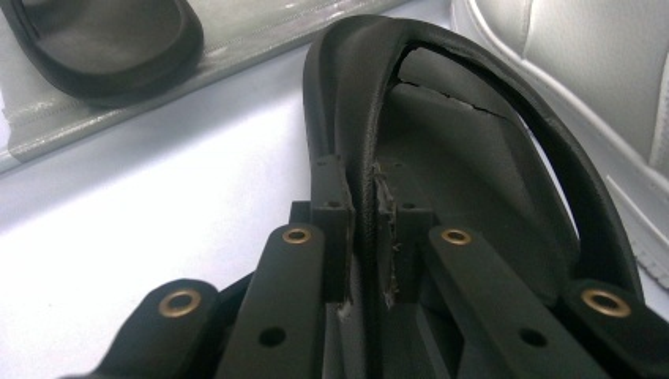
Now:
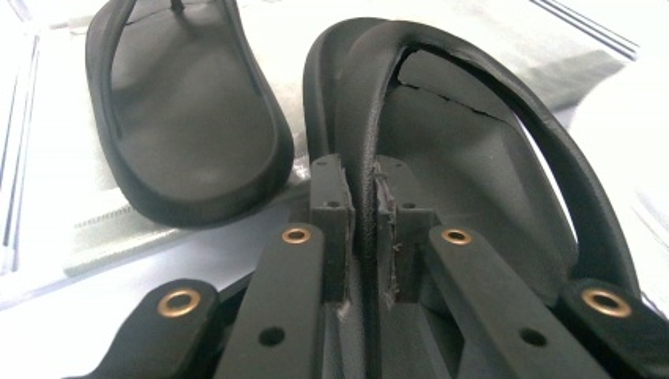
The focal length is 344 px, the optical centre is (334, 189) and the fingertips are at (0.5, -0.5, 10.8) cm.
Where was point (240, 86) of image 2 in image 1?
out of view
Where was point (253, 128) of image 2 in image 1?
[162, 21]
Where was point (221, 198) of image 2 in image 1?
[138, 69]
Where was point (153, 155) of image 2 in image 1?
[74, 48]
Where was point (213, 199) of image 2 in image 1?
[131, 71]
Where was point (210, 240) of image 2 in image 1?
[145, 123]
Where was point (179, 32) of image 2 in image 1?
out of view
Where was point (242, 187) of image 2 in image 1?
[155, 60]
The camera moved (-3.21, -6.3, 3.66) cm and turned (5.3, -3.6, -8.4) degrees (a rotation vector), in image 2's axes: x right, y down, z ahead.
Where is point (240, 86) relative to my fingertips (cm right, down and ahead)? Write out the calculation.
Match in image 1: out of view, so can't triangulate
Depth: about 20.2 cm
Right of the camera = (x - centre x) * depth / focal length = (240 - 334) * 20.2 / 344 = -5.5 cm
Down from the camera = (y - centre y) * depth / focal length = (86 - 189) * 20.2 / 344 = -6.0 cm
From the fingertips = (right, down, depth) - fingertips = (-5.5, -6.0, 20.2) - (0.5, -0.5, 10.8) = (-6.0, -5.5, 9.4) cm
Between the fingers? no
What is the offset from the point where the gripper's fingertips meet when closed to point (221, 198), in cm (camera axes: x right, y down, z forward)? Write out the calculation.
Match in image 1: (138, 69)
Lens distortion: small
Without the rotation = (138, 69) rotated by (-5.3, 3.6, 8.4) degrees = (187, 83)
Shift in y = 83 - 198 = -115 px
Pixels from centre = 83 - 189 = -106 px
Depth = (focal length * move down - pixels from centre * move ahead) / shift = (344 * (-6.3) - (-106) * 3.66) / (-115) = (-2167.2 - (-387.96)) / (-115) = -1779.24 / (-115) = 15.5 cm
Right of the camera = (x - centre x) * depth / focal length = (221 - 334) * 15.5 / 344 = -5.1 cm
Down from the camera = (y - centre y) * depth / focal length = (198 - 189) * 15.5 / 344 = 0.4 cm
From the fingertips = (right, down, depth) - fingertips = (-5.1, 0.4, 15.5) - (0.5, -0.5, 10.8) = (-5.6, 0.9, 4.7) cm
Between the fingers? no
